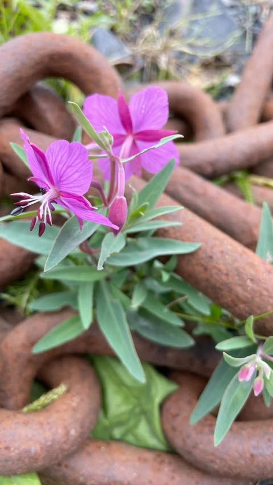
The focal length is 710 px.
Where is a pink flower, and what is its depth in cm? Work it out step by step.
Position in the image: (60, 181)
Opposite edges: (22, 129), (81, 227)
Size in pixels = sqrt((81 - 22)**2 + (227 - 129)**2) = 114 px
Physical size ~ 3.9 cm
Distance from the camera = focal length * physical size / size in pixels = 710 * 3.9 / 114 = 24.3 cm
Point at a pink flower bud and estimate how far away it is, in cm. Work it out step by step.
Position in the image: (118, 212)
Opposite edges: (116, 234), (120, 197)
Size in pixels = sqrt((120 - 116)**2 + (234 - 197)**2) = 37 px
Physical size ~ 1.4 cm
Distance from the camera = focal length * physical size / size in pixels = 710 * 1.4 / 37 = 26.9 cm
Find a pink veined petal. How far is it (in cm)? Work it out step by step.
Position in the image: (84, 210)
Opposite edges: (60, 197), (118, 228)
Size in pixels = sqrt((118 - 60)**2 + (228 - 197)**2) = 66 px
Physical size ~ 2.3 cm
Distance from the camera = focal length * physical size / size in pixels = 710 * 2.3 / 66 = 24.7 cm
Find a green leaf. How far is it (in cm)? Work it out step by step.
Position in the image: (118, 331)
Opposite edges: (98, 285), (140, 381)
Size in pixels = sqrt((140 - 98)**2 + (381 - 285)**2) = 105 px
Physical size ~ 5.0 cm
Distance from the camera = focal length * physical size / size in pixels = 710 * 5.0 / 105 = 33.8 cm
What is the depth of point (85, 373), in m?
0.36
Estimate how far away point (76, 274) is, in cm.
33.4
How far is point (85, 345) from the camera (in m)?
0.37
